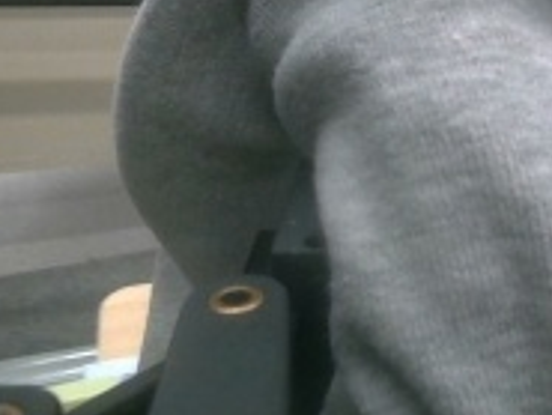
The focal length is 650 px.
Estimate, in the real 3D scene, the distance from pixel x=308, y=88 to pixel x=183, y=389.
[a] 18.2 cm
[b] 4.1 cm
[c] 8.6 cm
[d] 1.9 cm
[b] 4.1 cm
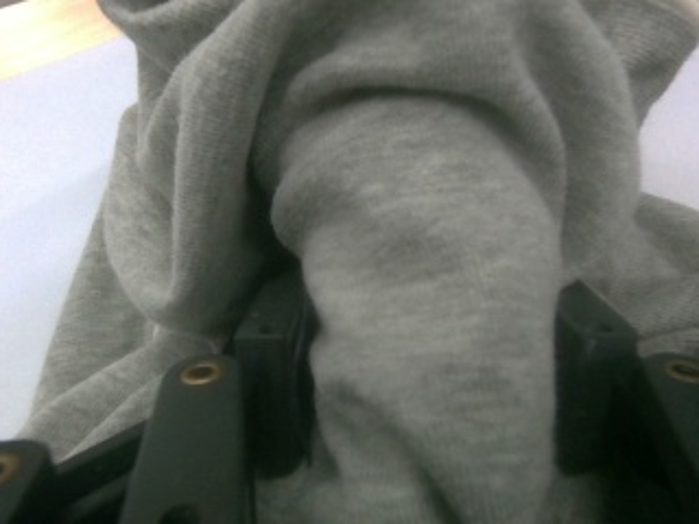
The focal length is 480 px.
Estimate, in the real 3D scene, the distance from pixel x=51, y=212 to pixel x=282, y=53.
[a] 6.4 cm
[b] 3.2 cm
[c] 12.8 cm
[c] 12.8 cm
